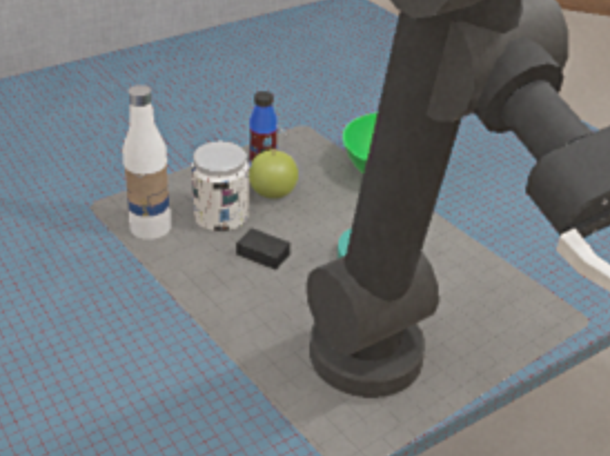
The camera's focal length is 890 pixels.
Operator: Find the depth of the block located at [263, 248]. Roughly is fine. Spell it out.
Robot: one hundred twenty-six centimetres
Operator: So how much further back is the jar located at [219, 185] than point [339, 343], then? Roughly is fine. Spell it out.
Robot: twenty-one centimetres
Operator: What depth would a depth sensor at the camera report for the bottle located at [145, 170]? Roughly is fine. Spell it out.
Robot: one hundred twenty-three centimetres
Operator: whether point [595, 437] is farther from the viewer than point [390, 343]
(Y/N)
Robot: Y
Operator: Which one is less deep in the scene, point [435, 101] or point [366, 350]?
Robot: point [435, 101]
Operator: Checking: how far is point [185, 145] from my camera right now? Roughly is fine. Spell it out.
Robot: one hundred fifty-one centimetres
